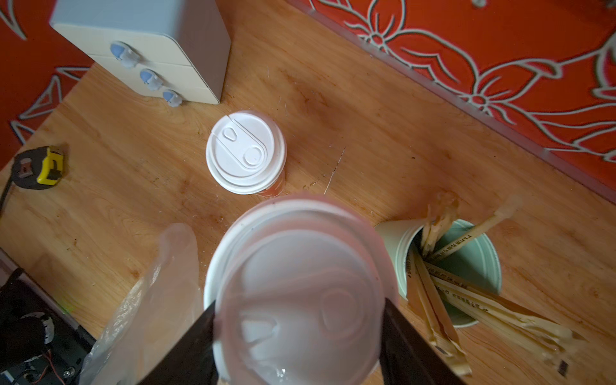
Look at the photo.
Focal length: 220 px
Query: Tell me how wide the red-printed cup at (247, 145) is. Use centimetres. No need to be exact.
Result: From the image, the width of the red-printed cup at (247, 145) is estimated at 9 centimeters.
